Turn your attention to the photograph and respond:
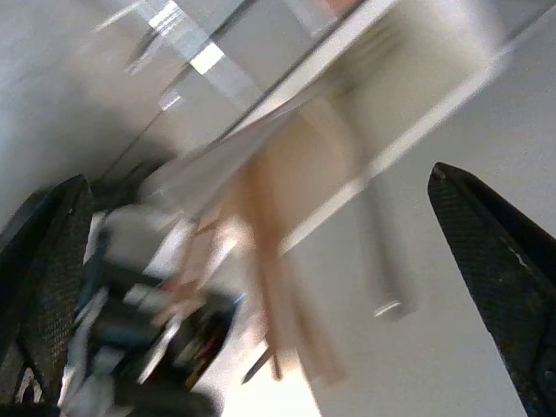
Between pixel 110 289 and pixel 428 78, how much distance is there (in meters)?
0.567

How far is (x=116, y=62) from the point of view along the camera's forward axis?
2.345ft

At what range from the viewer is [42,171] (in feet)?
2.516

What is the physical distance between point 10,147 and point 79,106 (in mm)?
149

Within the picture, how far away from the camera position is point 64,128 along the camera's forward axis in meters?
0.741

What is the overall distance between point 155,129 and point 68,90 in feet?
0.541

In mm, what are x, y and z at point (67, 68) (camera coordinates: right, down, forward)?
(-360, -239, 694)

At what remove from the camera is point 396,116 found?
26.1 cm

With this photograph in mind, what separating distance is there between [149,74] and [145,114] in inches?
2.89

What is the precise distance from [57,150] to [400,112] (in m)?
0.692

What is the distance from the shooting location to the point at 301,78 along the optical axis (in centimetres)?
21.4

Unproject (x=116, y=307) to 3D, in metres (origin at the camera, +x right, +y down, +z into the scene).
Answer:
(-0.264, 0.161, 0.675)

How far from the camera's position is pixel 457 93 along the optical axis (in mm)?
242

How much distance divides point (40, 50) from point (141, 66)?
16.7cm

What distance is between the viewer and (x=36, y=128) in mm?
724

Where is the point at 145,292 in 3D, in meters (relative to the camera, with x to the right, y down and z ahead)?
(-0.212, 0.133, 0.664)

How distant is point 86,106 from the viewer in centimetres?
73.4

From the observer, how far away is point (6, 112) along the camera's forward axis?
697 millimetres
